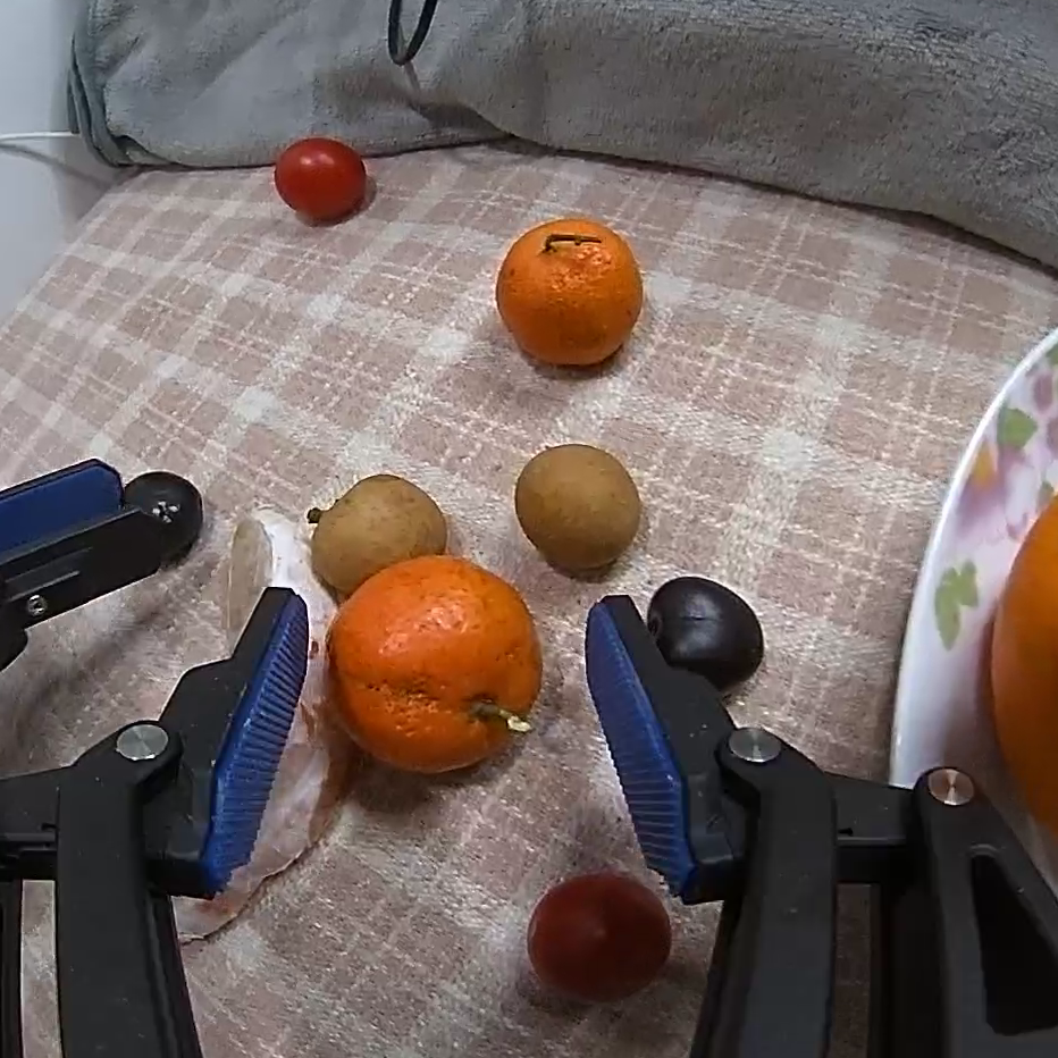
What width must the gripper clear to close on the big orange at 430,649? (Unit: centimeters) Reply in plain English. The true width of the big orange at 430,649 is 3.7 cm.
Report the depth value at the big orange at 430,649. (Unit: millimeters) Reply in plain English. The big orange at 430,649 sits 113 mm from the camera.
